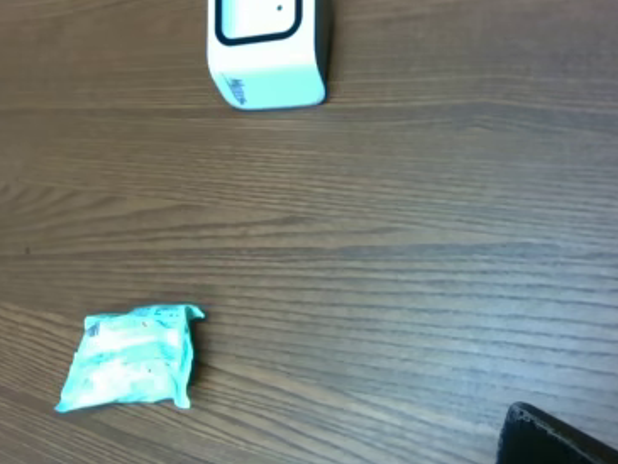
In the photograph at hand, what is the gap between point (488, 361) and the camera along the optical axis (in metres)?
0.36

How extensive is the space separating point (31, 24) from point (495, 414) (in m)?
0.63

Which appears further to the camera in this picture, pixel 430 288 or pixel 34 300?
pixel 34 300

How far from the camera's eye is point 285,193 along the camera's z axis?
1.454ft

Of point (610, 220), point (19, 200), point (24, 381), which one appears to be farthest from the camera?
point (19, 200)

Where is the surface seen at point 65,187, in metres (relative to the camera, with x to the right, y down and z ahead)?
(-0.242, -0.045, 0.517)

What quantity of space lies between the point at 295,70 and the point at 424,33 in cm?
11.2

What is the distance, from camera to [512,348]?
36.3 centimetres

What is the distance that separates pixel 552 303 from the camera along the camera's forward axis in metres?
0.36

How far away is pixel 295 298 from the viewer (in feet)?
1.36

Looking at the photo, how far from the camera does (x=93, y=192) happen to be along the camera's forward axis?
19.82 inches

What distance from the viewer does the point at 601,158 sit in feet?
1.26

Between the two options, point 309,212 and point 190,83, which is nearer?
point 309,212

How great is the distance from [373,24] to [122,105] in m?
0.25

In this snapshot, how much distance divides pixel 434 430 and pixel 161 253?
25.1 centimetres

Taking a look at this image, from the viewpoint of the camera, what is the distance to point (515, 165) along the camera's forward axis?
39.9cm

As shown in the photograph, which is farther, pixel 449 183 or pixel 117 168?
pixel 117 168

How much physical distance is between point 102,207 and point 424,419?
1.081 ft

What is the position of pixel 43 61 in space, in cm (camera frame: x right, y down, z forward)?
(-30.1, -19.4, 58.6)

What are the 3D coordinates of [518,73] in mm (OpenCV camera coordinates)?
(149, -114, 419)

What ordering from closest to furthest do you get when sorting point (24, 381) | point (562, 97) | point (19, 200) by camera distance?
point (562, 97)
point (24, 381)
point (19, 200)

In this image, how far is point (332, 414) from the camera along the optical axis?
1.245 ft

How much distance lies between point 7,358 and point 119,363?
0.15 meters
